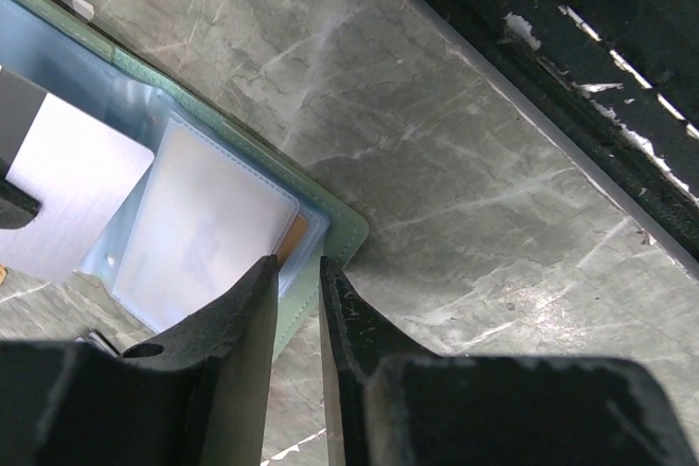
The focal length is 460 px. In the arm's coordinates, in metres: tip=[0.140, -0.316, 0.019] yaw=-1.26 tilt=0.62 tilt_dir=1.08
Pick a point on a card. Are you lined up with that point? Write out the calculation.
Card: at (27, 135)
Going straight down, the gripper lands at: (306, 260)
Gap right in the image ≈ -0.083 m
Gap up in the image ≈ 0.040 m
Image right, in the arm's axes = (cos(yaw), sin(yaw)) = (cos(-1.26), sin(-1.26)) = (0.306, -0.952)
Image up, in the arm's axes = (-sin(yaw), cos(yaw)) = (0.952, 0.306)
Move = gap right × image right + gap up × image up = -0.083 × (0.306, -0.952) + 0.040 × (0.952, 0.306) = (0.013, 0.091) m
New position = tip + move = (0.140, -0.316) + (0.013, 0.091) = (0.153, -0.225) m
Length of the move = √(0.013² + 0.091²) = 0.092 m
Lined up (within 0.02 m)? 0.092 ≥ 0.02, so no
